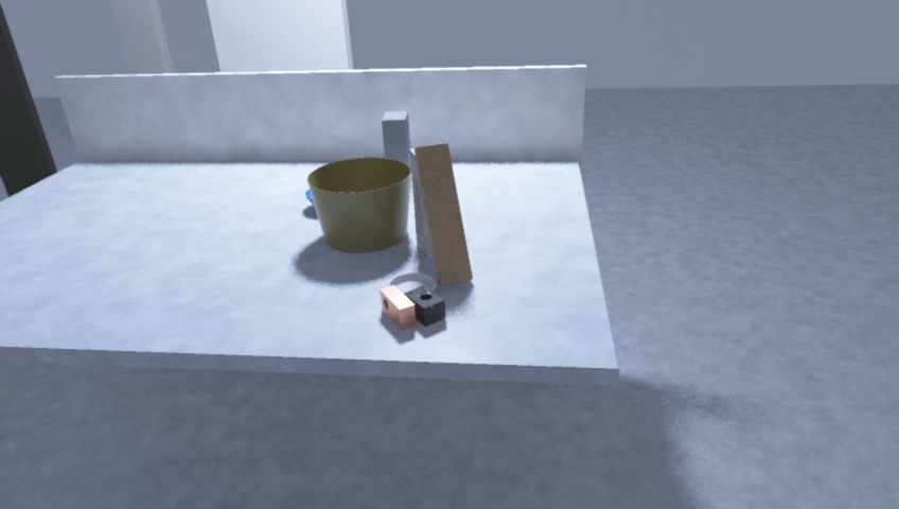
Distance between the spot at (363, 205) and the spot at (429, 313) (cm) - 30.1 centimeters
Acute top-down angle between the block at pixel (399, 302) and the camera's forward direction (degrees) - 29°
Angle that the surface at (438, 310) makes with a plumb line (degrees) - 1°
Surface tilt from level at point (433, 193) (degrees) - 60°
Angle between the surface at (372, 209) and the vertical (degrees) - 7°
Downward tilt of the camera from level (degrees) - 27°
